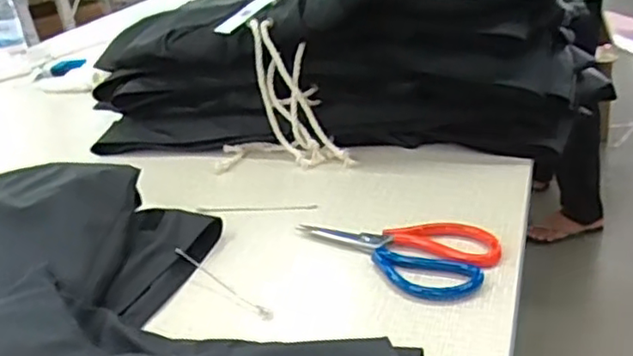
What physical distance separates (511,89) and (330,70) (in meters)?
0.222

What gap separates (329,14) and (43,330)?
0.453 m

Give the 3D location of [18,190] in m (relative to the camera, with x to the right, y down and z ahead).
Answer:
(-0.285, 0.012, 0.625)

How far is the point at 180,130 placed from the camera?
88.3 centimetres

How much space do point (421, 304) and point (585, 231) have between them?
164.3cm

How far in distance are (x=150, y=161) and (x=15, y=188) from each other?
0.767 feet

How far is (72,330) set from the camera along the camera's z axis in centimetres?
46.8

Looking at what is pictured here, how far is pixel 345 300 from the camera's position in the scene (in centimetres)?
64.6

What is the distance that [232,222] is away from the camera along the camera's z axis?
666 mm

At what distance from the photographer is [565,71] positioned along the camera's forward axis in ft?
2.532

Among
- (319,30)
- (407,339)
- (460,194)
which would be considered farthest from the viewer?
(319,30)

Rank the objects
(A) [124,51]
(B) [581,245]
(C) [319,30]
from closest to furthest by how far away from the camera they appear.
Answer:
1. (C) [319,30]
2. (A) [124,51]
3. (B) [581,245]

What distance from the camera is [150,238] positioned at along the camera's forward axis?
628mm

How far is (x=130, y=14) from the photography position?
100.40 inches

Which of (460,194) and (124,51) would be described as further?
(124,51)

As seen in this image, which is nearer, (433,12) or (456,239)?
(456,239)

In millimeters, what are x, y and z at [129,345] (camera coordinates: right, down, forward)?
(-137, 123, 480)

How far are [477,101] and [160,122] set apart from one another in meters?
0.428

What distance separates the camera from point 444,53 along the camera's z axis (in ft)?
2.402

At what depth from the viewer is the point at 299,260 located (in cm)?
64.2

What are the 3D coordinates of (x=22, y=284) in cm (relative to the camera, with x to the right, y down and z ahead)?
(-22.4, 8.1, 50.1)

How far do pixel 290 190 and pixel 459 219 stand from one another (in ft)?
0.638

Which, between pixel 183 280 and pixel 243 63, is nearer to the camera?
pixel 183 280
